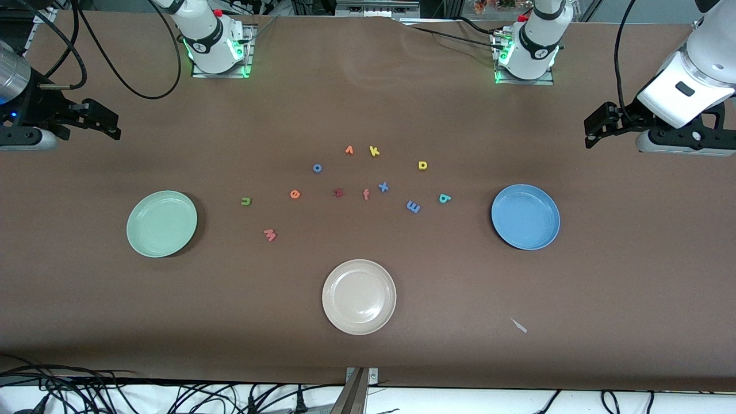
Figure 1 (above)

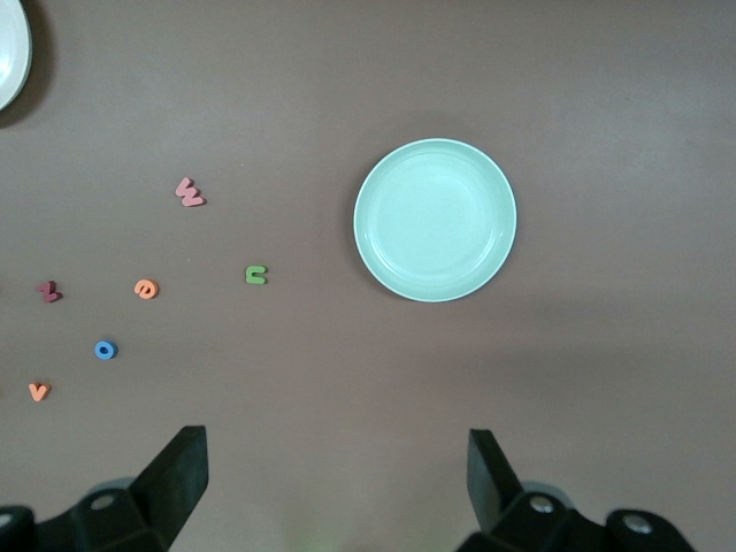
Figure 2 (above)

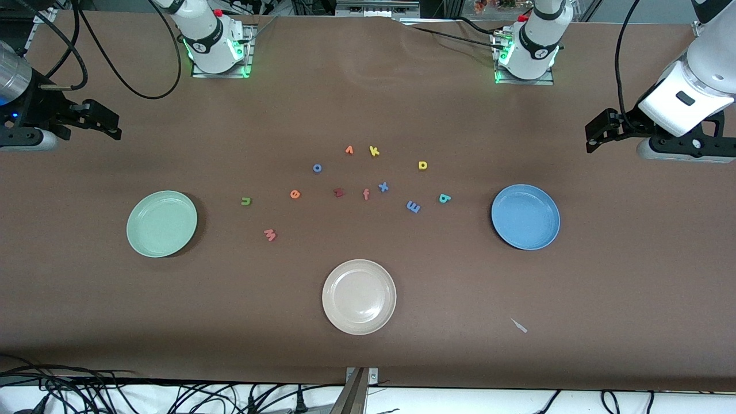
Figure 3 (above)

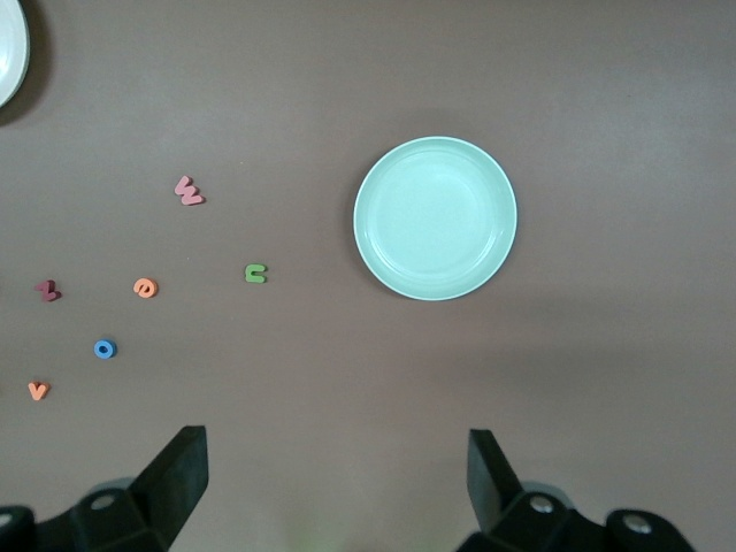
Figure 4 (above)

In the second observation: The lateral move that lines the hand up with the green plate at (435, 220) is 3.8 inches right.
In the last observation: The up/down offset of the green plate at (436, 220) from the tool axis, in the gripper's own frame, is 3.4 inches up.
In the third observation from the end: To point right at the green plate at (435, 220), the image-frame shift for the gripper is up.
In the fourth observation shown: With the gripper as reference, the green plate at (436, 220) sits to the right.
